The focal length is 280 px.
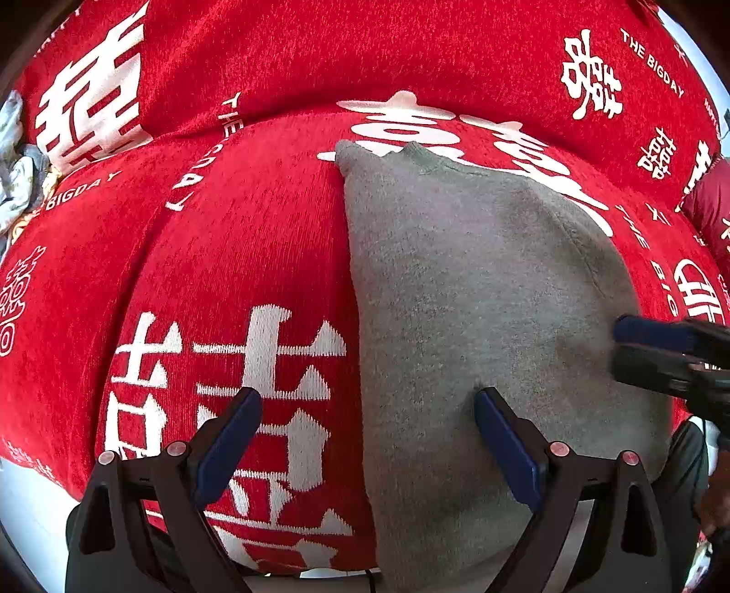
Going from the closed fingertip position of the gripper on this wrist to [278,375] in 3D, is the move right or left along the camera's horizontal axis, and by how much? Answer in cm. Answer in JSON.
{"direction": "left", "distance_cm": 4.9}

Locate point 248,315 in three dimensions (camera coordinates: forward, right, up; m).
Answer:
(0.163, -0.074, -0.003)

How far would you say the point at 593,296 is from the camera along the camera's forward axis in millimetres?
136

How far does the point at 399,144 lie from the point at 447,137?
0.079 metres

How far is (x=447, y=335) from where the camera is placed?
0.119m

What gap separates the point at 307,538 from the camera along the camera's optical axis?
0.127 m

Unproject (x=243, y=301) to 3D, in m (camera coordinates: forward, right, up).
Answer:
(0.167, -0.079, 0.006)

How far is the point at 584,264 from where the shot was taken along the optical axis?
14.8cm

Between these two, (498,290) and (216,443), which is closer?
(216,443)

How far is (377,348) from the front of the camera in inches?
4.82

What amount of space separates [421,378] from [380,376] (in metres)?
0.017

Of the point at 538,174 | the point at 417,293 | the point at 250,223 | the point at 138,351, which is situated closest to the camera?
the point at 417,293

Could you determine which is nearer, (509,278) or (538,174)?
(509,278)

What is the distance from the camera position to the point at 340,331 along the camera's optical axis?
0.160 meters

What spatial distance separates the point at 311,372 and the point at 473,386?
0.086 m

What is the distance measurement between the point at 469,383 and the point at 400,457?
0.042m

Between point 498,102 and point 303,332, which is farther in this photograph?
point 498,102

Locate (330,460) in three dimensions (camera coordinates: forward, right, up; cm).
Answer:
(13.6, -2.0, -8.0)

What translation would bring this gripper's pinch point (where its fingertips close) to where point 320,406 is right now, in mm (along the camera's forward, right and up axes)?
(14, -25, -17)

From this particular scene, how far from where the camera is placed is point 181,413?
0.138 metres

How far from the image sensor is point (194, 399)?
0.141 meters

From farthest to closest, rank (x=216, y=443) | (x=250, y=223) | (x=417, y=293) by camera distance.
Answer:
(x=250, y=223) > (x=417, y=293) > (x=216, y=443)

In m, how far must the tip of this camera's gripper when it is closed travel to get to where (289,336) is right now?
0.056

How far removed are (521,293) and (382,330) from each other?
0.078m

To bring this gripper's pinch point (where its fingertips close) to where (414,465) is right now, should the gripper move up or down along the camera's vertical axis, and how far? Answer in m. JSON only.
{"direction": "down", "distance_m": 0.025}

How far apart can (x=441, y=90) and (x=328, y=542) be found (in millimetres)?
493

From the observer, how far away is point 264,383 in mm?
147
